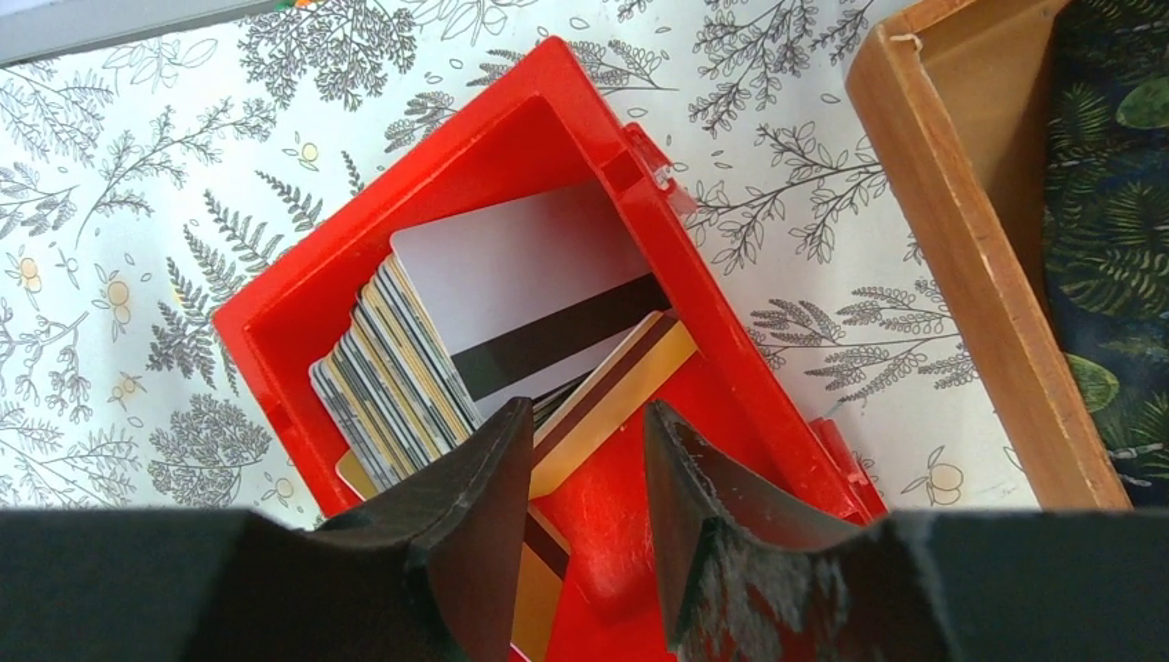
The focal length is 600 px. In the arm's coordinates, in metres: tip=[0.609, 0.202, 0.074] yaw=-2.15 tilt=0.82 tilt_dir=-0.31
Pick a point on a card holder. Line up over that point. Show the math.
Card holder: pixel (538, 138)
Spot straight below the gripper: (612, 393)
Gap right in the image ≈ -0.012 m
Gap up in the image ≈ 0.068 m
Image right, in the arm's axes = (cos(yaw), sin(yaw)) = (cos(-2.15), sin(-2.15)) = (-0.547, -0.837)
Image up, in the arm's axes = (-sin(yaw), cos(yaw)) = (0.837, -0.547)
Move = gap right × image right + gap up × image up = -0.012 × (-0.547, -0.837) + 0.068 × (0.837, -0.547) = (0.063, -0.027) m
New position = tip + move = (0.609, 0.202) + (0.063, -0.027) = (0.672, 0.175) m
Distance to move = √(0.063² + (-0.027)²) = 0.069 m
Lined up before moving (within 0.02 m)? 0.069 ≥ 0.02, so no
